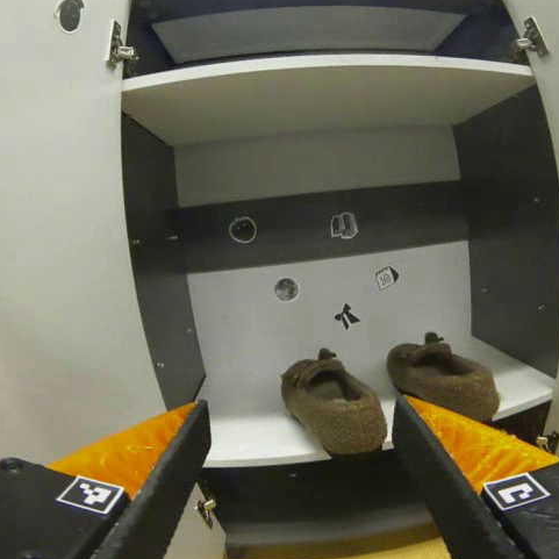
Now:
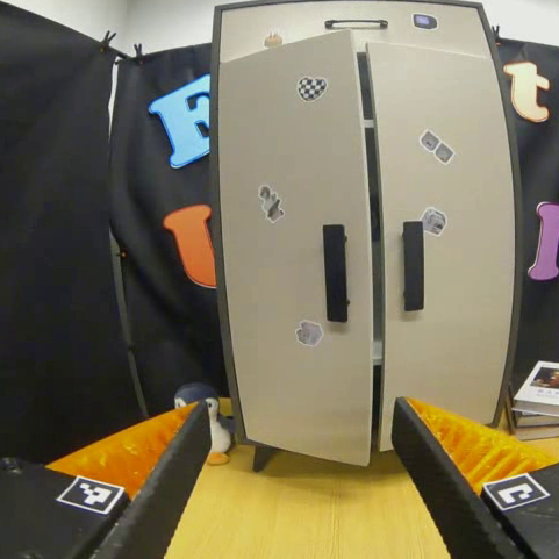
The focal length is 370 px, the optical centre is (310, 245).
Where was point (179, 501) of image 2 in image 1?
on the gripper
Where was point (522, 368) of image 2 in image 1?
hidden
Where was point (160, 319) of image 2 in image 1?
hidden
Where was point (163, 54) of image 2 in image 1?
hidden
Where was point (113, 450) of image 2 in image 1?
on the gripper
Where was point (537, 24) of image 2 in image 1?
hidden
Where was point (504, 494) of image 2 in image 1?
on the gripper
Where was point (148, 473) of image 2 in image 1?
on the gripper
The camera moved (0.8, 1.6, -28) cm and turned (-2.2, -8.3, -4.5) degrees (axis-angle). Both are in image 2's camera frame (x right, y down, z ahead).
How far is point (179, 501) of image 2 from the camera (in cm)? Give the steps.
Same point in image 1: it moves with the camera, so can't triangulate
Depth ≈ 8.3 cm
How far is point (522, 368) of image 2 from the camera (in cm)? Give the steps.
Same point in image 1: hidden, so can't triangulate
Depth ≈ 103.0 cm
